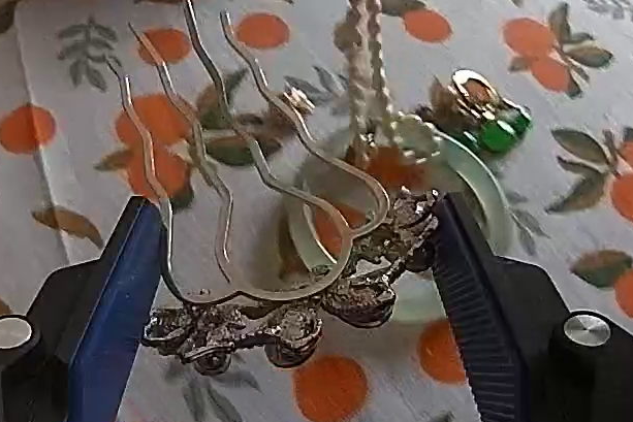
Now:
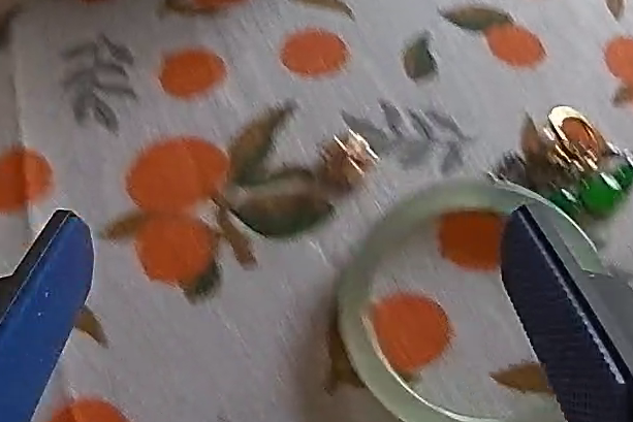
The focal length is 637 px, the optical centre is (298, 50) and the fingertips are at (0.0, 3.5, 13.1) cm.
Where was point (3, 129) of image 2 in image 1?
[13, 91]
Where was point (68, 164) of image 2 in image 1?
[68, 116]
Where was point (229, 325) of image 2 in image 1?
[201, 231]
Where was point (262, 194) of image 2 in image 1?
[224, 135]
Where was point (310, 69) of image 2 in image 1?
[259, 43]
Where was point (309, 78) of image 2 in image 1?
[258, 50]
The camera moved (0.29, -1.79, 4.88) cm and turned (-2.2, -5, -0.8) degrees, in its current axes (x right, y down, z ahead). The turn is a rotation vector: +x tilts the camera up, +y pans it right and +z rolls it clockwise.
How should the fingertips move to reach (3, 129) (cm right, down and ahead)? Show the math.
Match in image 1: (13, 91)
Lens distortion: large, but it has little effect on this depth
Corrected for the turn = (13, 91) rotated by (2.2, 5, 0.8) degrees = (77, 62)
Parallax in x = 77 - 3 = 74 px
Pixels from centre = 77 - 298 = -221 px
Depth = (focal length * move right - pixels from centre * move ahead) / parallax = (637 * 0.29 - (-221) * 4.88) / 74 = (184.73 - (-1078.48)) / 74 = 1263.21 / 74 = 17.1 cm
Right of the camera ≈ -8.7 cm
Down from the camera ≈ 2.3 cm
Offset = (right, down, depth) - fingertips = (-8.7, 2.3, 17.1) - (0.0, 3.5, 13.1) = (-8.7, -1.2, 4.0) cm
Would the fingertips close on that exact spot? no
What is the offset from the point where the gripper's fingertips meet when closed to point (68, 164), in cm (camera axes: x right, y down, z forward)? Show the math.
Match in image 1: (68, 116)
Lens distortion: large, but it has little effect on this depth
Corrected for the turn = (68, 116) rotated by (2.2, 5, 0.8) degrees = (129, 87)
Parallax in y = 87 - 164 = -77 px
Pixels from centre = 87 - 50 = 37 px
Depth = (focal length * move down - pixels from centre * move ahead) / parallax = (637 * (-1.79) - 37 * 4.88) / (-77) = (-1140.23 - 180.56) / (-77) = -1320.79 / (-77) = 17.2 cm
Right of the camera ≈ -6.5 cm
Down from the camera ≈ 3.3 cm
Offset = (right, down, depth) - fingertips = (-6.5, 3.3, 17.2) - (0.0, 3.5, 13.1) = (-6.5, -0.2, 4.1) cm
Would the fingertips close on that exact spot? no
